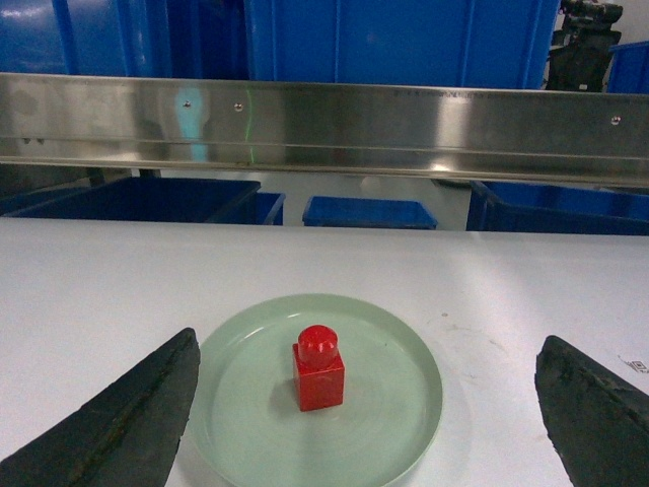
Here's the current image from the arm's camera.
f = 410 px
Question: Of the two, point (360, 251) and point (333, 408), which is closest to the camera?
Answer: Point (333, 408)

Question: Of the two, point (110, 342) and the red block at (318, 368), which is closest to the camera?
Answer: The red block at (318, 368)

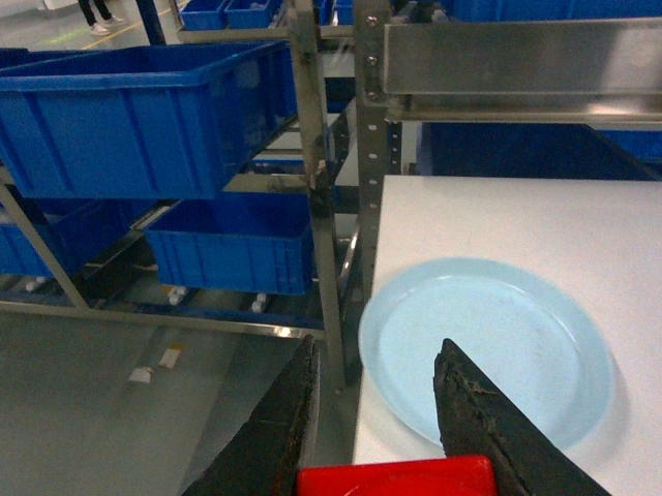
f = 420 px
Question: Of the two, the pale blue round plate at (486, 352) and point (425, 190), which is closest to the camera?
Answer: The pale blue round plate at (486, 352)

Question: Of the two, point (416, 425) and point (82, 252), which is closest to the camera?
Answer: Point (416, 425)

